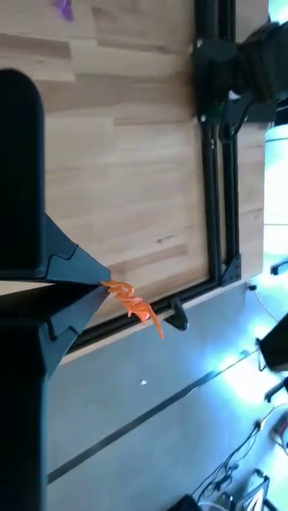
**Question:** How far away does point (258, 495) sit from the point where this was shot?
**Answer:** It's 2.54m away.

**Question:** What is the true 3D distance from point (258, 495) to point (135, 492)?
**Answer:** ~1.49m

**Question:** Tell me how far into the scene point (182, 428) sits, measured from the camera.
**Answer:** About 2.00m from the camera.

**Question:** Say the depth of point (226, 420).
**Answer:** I'd say 2.31m.

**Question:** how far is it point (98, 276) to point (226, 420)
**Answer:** Around 2.74m, point to point.

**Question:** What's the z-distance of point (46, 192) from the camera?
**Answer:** Looks like 0.36m.

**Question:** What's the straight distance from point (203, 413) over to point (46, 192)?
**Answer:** 2.30m

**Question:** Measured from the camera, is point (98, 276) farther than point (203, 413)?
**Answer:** No.

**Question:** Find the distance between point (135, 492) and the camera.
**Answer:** The camera is 1.88m from point (135, 492).

